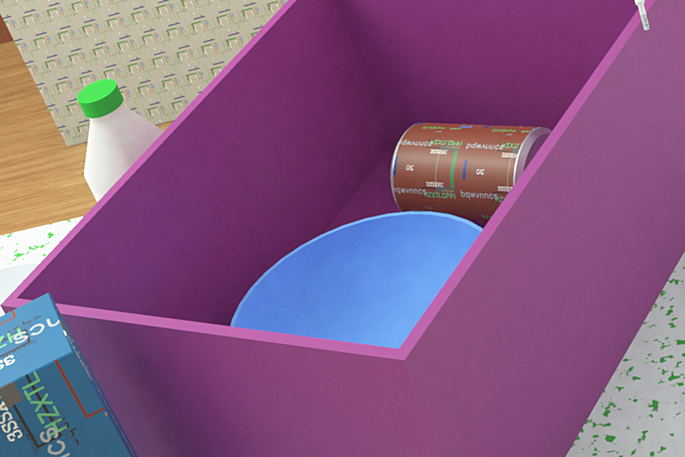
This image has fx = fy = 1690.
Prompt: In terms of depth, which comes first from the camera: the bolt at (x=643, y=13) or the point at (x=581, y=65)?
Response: The bolt at (x=643, y=13)

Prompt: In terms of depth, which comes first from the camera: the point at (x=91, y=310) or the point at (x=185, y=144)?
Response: The point at (x=91, y=310)

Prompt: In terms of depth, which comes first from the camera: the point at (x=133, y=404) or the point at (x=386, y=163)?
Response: The point at (x=133, y=404)

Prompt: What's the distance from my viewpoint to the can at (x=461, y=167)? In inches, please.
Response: 47 inches

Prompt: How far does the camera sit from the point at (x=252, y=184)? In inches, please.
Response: 48 inches

